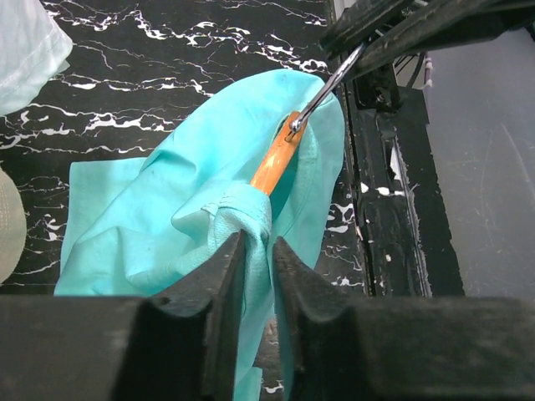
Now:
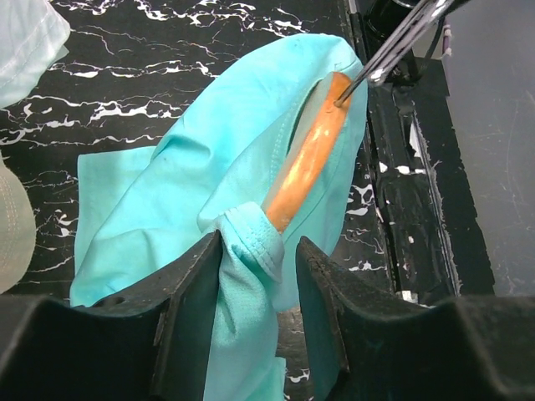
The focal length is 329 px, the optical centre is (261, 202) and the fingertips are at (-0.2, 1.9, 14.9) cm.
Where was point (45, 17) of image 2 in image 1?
[50, 33]
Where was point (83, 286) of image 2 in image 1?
[67, 288]
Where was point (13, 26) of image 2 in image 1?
[20, 41]
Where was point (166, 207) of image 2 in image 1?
[148, 218]
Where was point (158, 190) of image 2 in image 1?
[143, 201]
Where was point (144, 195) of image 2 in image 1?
[129, 206]
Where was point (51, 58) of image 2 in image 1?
[53, 71]
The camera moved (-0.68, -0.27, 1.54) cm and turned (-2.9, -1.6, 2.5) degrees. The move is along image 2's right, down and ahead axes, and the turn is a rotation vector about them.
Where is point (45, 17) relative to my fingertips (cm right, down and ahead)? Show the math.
Match in image 1: (50, 33)
Lens distortion: small
Without the rotation = (50, 33) rotated by (2.9, 1.6, -2.5) degrees = (50, 24)
Disparity in y = 24 - 17 = 7 px, too small to triangulate
Depth ~ 22.3 cm
Right of the camera ~ -14.9 cm
Down from the camera ~ -12.8 cm
Offset = (right, down, depth) - fingertips = (-14.9, -12.8, 22.3) - (-0.2, 1.9, 14.9) = (-14.7, -14.7, 7.4) cm
Is that point where the fingertips would close? no
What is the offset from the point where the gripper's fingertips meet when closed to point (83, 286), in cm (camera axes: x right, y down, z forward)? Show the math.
Match in image 1: (67, 288)
Lens distortion: small
Without the rotation = (67, 288) rotated by (2.9, 1.6, -2.5) degrees = (85, 277)
Disparity in y = 277 - 286 = -9 px, too small to triangulate
Depth ~ 28.3 cm
Right of the camera ~ -15.5 cm
Down from the camera ~ 7.3 cm
Offset = (right, down, depth) - fingertips = (-15.5, 7.3, 28.3) - (-0.2, 1.9, 14.9) = (-15.3, 5.4, 13.4) cm
Is that point where the fingertips would close? no
